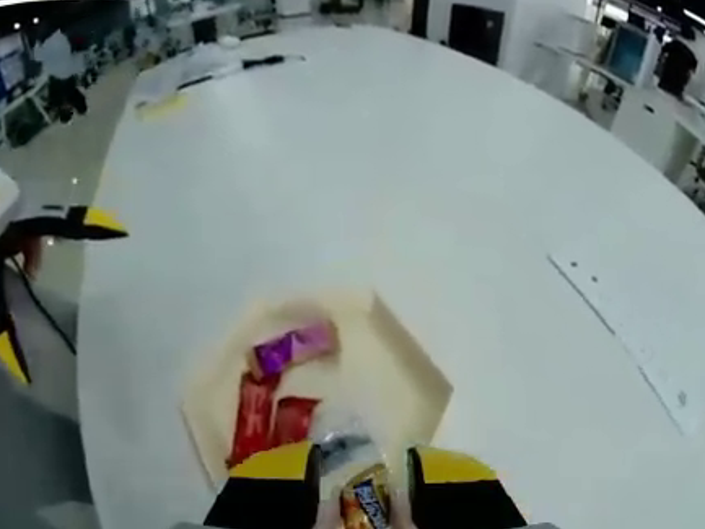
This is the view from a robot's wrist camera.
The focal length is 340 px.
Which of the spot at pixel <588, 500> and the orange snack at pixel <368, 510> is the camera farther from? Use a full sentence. Of the spot at pixel <588, 500> and the orange snack at pixel <368, 510>, the one with the larger depth is the spot at pixel <588, 500>.
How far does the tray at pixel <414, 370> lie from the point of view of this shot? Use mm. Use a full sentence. The tray at pixel <414, 370> has a depth from the camera of 280 millimetres.
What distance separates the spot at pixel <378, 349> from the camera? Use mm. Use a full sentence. The spot at pixel <378, 349> lies at roughly 304 millimetres from the camera.
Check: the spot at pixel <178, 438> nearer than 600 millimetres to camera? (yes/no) Yes
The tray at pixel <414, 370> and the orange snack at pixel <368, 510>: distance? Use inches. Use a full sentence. The distance from the tray at pixel <414, 370> to the orange snack at pixel <368, 510> is 7 inches.
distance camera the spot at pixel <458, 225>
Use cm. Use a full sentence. From the viewpoint of this photo, the spot at pixel <458, 225> is 43 centimetres away.
